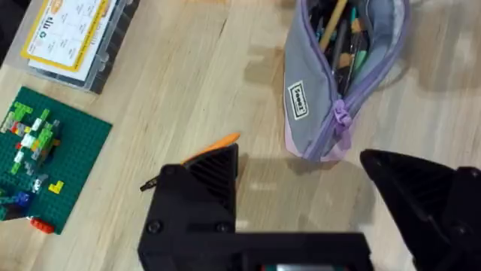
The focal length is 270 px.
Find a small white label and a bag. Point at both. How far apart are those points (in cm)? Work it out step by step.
Small white label: pixel (296, 89), depth ≈ 30.3 cm
Bag: pixel (321, 112), depth ≈ 27.2 cm
Gap across the image ≈ 3.4 cm
Depth gap = 30.3 - 27.2 = 3.1 cm
Distance = √(gap across the image² + depth gap²) = √(3.4² + 3.1²) = 4.6 cm
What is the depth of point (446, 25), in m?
0.350
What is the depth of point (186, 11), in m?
0.399
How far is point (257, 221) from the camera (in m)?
0.336
